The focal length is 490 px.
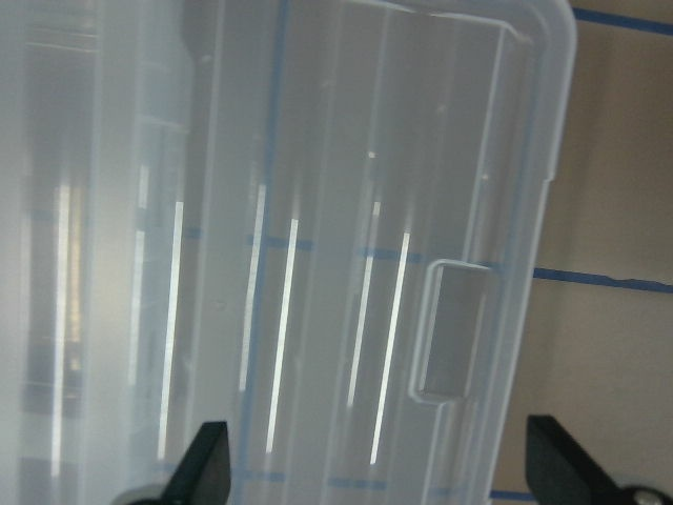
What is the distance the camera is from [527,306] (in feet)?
1.565

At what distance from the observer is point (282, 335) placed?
0.468 meters

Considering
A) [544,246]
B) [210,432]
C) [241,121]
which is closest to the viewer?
[210,432]

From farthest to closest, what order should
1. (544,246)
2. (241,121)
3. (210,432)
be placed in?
(544,246), (241,121), (210,432)

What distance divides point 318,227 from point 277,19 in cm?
18.4

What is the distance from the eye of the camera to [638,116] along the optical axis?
0.453 meters

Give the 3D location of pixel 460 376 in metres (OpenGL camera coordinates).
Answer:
(0.120, -0.122, -0.485)

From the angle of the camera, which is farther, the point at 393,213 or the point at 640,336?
the point at 640,336

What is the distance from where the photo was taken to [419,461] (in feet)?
1.632

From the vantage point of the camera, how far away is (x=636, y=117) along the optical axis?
453 millimetres

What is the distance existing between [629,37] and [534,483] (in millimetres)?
449

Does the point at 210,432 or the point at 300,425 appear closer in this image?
the point at 210,432

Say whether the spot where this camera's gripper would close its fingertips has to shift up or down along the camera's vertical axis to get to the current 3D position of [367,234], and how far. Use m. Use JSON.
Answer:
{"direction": "up", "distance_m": 0.075}

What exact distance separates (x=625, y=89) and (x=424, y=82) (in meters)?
0.187

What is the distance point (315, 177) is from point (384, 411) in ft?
0.787

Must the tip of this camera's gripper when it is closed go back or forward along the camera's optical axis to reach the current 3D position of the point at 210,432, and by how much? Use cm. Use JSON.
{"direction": "back", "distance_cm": 2.4}

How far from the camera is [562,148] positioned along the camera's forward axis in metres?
0.454

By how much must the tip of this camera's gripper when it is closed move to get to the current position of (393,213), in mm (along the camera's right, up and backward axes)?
(39, 94, -295)

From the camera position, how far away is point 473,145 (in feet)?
1.473

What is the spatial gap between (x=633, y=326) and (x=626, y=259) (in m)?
0.070

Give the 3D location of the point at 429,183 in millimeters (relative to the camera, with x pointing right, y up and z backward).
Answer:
(84, 64, -452)

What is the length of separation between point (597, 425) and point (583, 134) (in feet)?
0.966

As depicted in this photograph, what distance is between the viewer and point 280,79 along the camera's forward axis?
430mm

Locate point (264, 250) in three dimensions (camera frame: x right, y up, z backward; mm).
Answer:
(-69, 1, -453)

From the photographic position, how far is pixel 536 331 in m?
0.481

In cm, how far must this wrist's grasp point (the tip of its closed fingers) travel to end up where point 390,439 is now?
35.8
